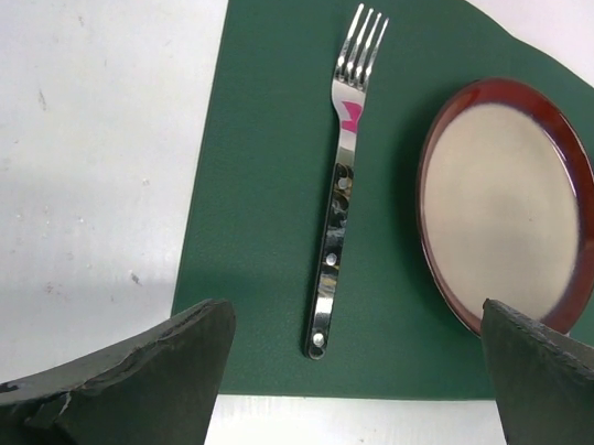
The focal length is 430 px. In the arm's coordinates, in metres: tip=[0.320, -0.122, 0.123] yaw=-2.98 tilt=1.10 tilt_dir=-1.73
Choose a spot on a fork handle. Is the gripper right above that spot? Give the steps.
Fork handle: pixel (342, 183)
Going straight down, the gripper lands at: (255, 309)
Error right in the picture ≈ 0.045 m
Error up in the picture ≈ 0.076 m
Picture right, in the arm's axes = (cos(yaw), sin(yaw)) = (cos(-2.98), sin(-2.98)) = (-0.987, -0.161)
Picture up, in the arm's axes = (-sin(yaw), cos(yaw)) = (0.161, -0.987)
Move = error right × picture right + error up × picture up = 0.045 × (-0.987, -0.161) + 0.076 × (0.161, -0.987) = (-0.032, -0.082) m
Goal = tip + move = (0.320, -0.122) + (-0.032, -0.082) = (0.288, -0.204) m
Distance to move = √((-0.032)² + (-0.082)²) = 0.088 m
Lined up (within 0.02 m)? 0.088 ≥ 0.02, so no
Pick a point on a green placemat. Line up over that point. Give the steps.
Green placemat: pixel (398, 345)
Going straight down, the gripper lands at: (255, 309)
Error right in the picture ≈ 0.096 m
Error up in the picture ≈ -0.022 m
Picture right, in the arm's axes = (cos(yaw), sin(yaw)) = (cos(-2.98), sin(-2.98)) = (-0.987, -0.161)
Picture up, in the arm's axes = (-sin(yaw), cos(yaw)) = (0.161, -0.987)
Move = error right × picture right + error up × picture up = 0.096 × (-0.987, -0.161) + (-0.022) × (0.161, -0.987) = (-0.098, 0.006) m
Goal = tip + move = (0.320, -0.122) + (-0.098, 0.006) = (0.222, -0.116) m
Distance to move = √((-0.098)² + 0.006²) = 0.098 m
Lined up to begin with (within 0.02 m)? 0.098 ≥ 0.02, so no
